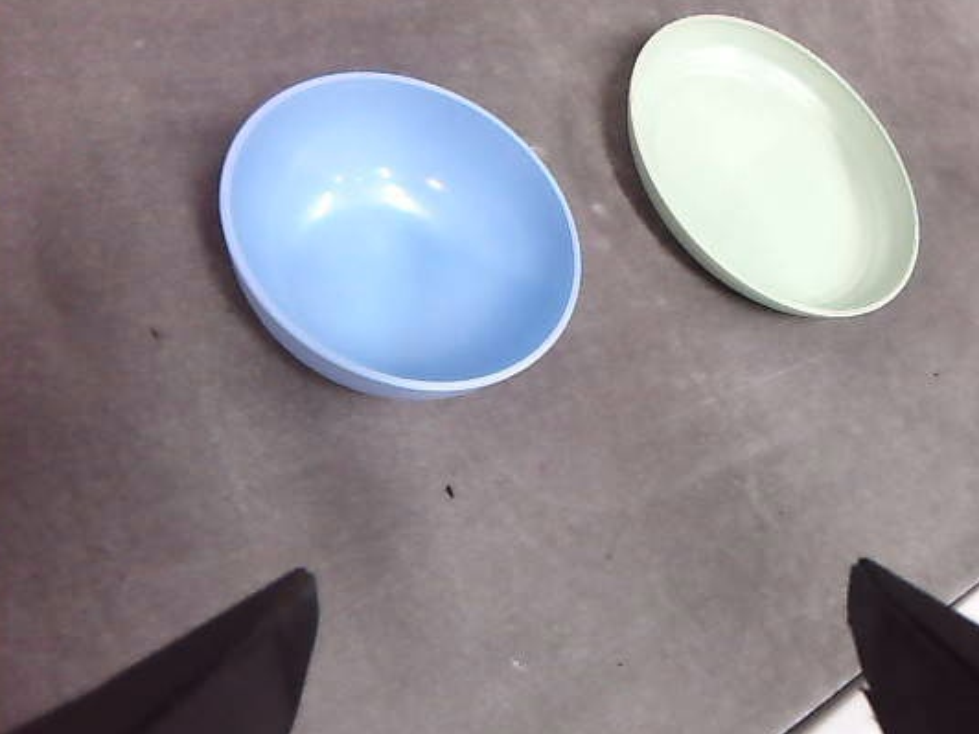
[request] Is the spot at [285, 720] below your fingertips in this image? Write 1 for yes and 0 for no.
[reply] 1
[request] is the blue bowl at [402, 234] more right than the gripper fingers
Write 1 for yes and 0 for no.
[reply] 0
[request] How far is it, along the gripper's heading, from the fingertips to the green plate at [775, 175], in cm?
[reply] 41.4
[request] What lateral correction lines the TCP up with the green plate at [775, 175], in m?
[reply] right 0.113
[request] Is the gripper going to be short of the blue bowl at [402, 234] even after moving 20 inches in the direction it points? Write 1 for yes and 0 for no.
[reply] 0
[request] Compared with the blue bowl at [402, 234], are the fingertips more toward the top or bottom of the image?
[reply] bottom
